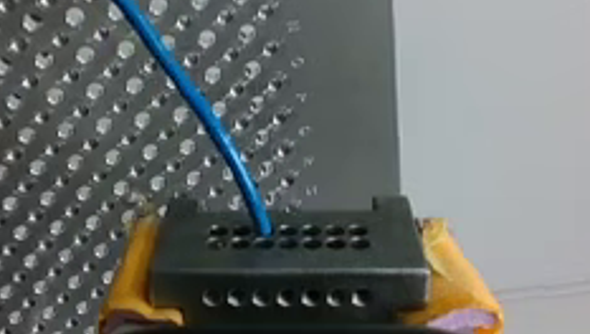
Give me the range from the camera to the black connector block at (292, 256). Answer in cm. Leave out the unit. 11.5
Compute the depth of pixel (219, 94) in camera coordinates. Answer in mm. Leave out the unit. 388
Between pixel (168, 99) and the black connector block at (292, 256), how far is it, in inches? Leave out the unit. 11.2
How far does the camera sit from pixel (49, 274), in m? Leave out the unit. 0.442
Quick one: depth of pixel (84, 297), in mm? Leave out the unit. 452
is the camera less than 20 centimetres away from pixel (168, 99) No.
